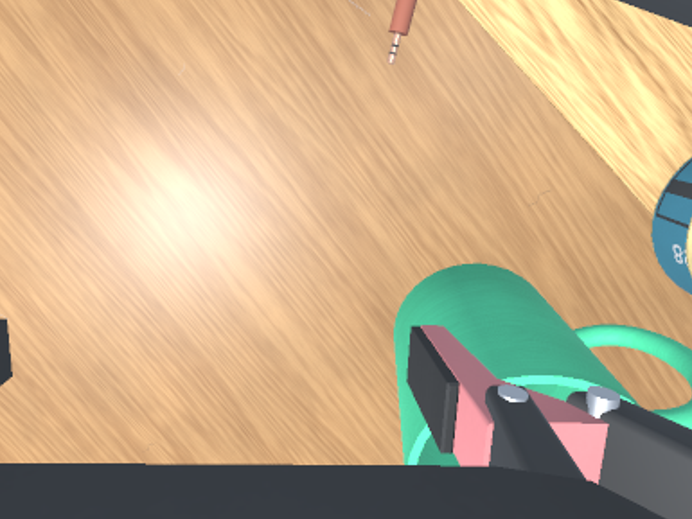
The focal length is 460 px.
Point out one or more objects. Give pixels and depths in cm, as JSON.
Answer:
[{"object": "plug", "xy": [403, 13], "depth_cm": 20.7}]

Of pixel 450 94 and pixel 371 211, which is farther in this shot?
pixel 371 211

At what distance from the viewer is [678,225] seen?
0.214 metres

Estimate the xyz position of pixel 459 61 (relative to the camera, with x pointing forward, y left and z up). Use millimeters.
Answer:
(220, -54, 95)

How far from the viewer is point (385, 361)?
0.274m

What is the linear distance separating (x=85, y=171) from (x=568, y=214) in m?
0.262

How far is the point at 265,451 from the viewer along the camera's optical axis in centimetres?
29.9

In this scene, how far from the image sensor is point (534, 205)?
240mm

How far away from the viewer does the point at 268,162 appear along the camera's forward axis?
24.1 cm

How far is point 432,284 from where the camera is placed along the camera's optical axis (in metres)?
0.243

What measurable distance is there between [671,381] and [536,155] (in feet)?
0.475

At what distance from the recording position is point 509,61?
0.219 m

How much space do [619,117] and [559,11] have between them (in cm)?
5.7

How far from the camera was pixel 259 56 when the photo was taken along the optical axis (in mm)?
224

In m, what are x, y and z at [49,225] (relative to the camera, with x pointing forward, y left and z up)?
(0.260, 0.177, 0.020)

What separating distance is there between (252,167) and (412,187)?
0.086 m
